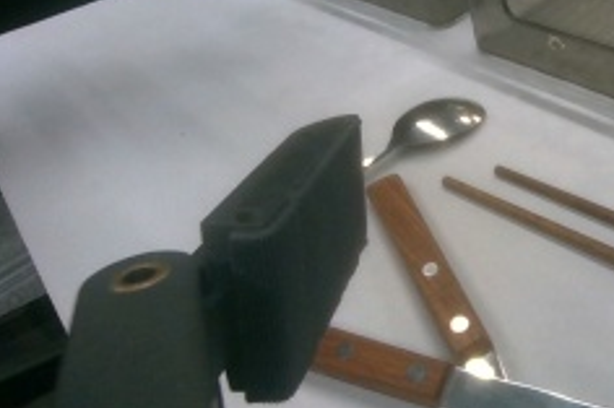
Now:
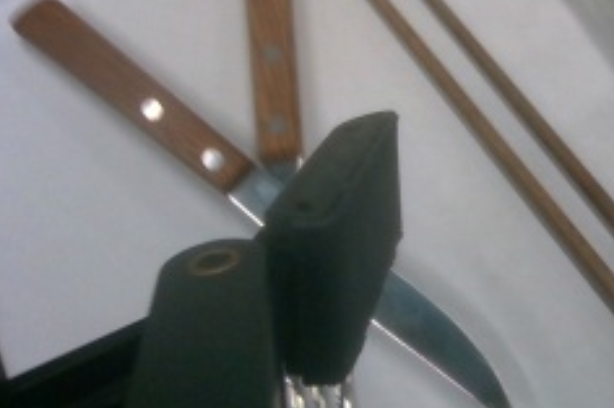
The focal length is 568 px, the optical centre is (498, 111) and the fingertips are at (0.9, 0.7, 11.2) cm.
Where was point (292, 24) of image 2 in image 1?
[438, 242]
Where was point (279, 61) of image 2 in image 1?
[440, 271]
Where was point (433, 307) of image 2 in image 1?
out of view
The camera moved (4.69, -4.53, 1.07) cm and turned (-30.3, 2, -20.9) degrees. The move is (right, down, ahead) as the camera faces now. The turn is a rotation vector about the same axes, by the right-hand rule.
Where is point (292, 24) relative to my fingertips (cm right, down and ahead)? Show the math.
Same point in image 1: (438, 242)
Lens distortion: small
With the camera's turn undone = (438, 242) rotated by (30.3, -2, 20.9) degrees = (428, -95)
Disparity in x = 428 - 292 = 136 px
Pixels from centre = 428 - 498 = -70 px
Depth = (focal length * move right - pixels from centre * move ahead) / disparity = (568 * 4.69 - (-70) * 1.07) / 136 = (2663.92 - (-74.9)) / 136 = 2738.82 / 136 = 20.1 cm
Right of the camera = (x - centre x) * depth / focal length = (292 - 498) * 20.1 / 568 = -7.3 cm
Down from the camera = (y - centre y) * depth / focal length = (24 - 111) * 20.1 / 568 = -3.1 cm
From the fingertips = (right, down, depth) - fingertips = (-7.3, -3.1, 20.1) - (0.9, 0.7, 11.2) = (-8.2, -3.8, 8.9) cm
If I closed now, would that point be between the fingertips? no
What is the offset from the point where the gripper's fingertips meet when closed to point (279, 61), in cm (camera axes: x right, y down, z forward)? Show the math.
Same point in image 1: (440, 271)
Lens distortion: small
With the camera's turn undone = (440, 271) rotated by (30.3, -2, 20.9) degrees = (421, -66)
Disparity in x = 421 - 279 = 142 px
Pixels from centre = 421 - 498 = -77 px
Depth = (focal length * move right - pixels from centre * move ahead) / disparity = (568 * 4.69 - (-77) * 1.07) / 142 = (2663.92 - (-82.39)) / 142 = 2746.31 / 142 = 19.3 cm
Right of the camera = (x - centre x) * depth / focal length = (279 - 498) * 19.3 / 568 = -7.4 cm
Down from the camera = (y - centre y) * depth / focal length = (61 - 111) * 19.3 / 568 = -1.7 cm
From the fingertips = (right, down, depth) - fingertips = (-7.4, -1.7, 19.3) - (0.9, 0.7, 11.2) = (-8.3, -2.4, 8.1) cm
If I closed now, would that point be between the fingertips? no
